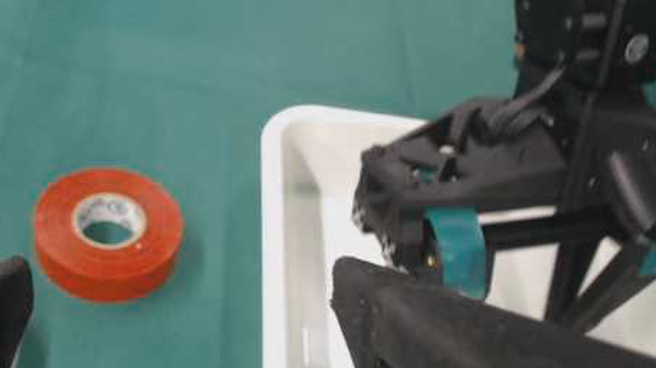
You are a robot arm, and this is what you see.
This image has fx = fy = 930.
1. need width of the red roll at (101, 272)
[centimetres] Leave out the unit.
7.0
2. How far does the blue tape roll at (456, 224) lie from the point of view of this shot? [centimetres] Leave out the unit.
32.9
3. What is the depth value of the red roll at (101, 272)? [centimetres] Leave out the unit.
43.2
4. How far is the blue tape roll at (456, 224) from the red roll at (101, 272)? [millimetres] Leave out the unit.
172
